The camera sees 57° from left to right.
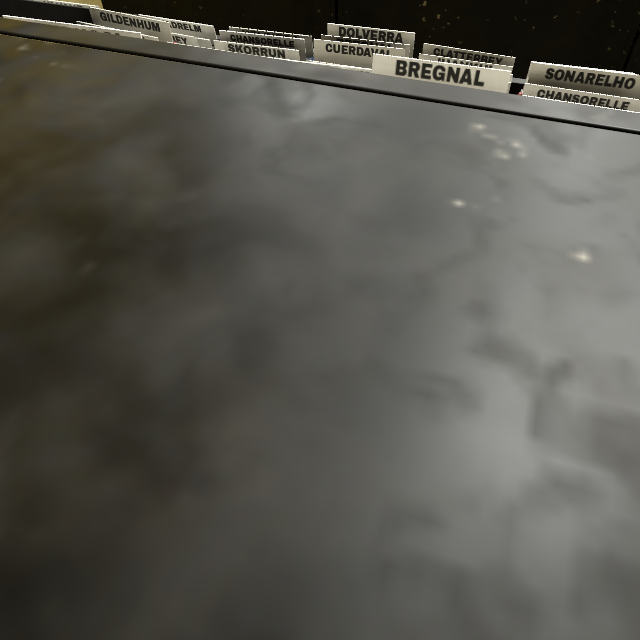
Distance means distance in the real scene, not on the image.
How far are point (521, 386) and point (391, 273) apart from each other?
5.9 cm

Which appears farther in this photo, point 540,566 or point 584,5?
point 584,5

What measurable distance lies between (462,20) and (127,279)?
2.144 meters

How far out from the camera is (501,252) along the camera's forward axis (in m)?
0.213

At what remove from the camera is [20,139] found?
26.3 centimetres

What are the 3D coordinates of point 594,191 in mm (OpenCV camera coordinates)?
(109, -51, 236)

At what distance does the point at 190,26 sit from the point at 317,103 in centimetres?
82.9

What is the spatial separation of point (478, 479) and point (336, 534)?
4.0 centimetres

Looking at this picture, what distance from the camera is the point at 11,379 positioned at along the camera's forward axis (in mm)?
179

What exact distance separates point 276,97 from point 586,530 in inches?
8.97

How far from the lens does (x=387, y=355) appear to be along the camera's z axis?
0.183 meters

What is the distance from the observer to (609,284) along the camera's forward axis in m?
0.202

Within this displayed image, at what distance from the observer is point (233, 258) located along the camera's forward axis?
21.2 centimetres

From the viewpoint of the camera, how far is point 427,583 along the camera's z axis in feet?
0.458

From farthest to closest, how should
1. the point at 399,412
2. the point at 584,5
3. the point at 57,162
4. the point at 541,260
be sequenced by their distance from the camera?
the point at 584,5 → the point at 57,162 → the point at 541,260 → the point at 399,412

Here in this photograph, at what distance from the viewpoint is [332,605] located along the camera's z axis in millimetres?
137

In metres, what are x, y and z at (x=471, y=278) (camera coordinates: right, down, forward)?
(0.052, -0.014, 0.205)

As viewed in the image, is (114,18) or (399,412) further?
(114,18)

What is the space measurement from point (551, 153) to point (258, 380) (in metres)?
0.165

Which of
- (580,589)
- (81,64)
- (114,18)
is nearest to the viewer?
(580,589)

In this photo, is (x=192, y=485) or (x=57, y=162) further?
(x=57, y=162)

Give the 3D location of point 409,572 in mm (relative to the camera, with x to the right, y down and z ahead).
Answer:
(21, 60, 141)

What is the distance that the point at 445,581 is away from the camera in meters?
0.140
